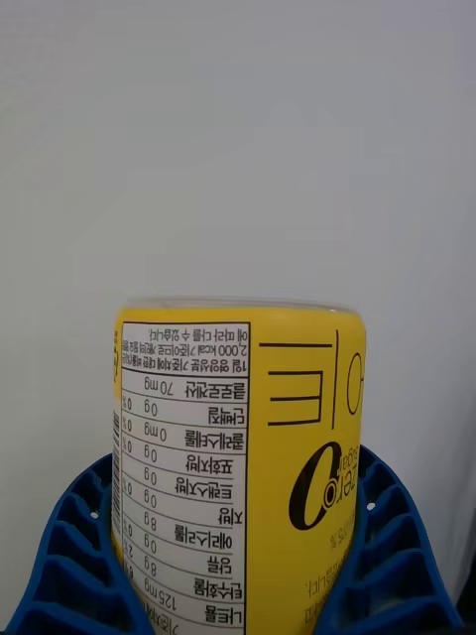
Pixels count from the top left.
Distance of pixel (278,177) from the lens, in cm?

27.7cm or so.

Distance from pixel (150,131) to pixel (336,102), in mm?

I'd say 168mm.

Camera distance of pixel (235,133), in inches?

Maybe 9.9in.

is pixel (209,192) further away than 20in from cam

no

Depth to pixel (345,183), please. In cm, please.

Looks like 31.4cm.

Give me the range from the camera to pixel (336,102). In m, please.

That's 0.306m.

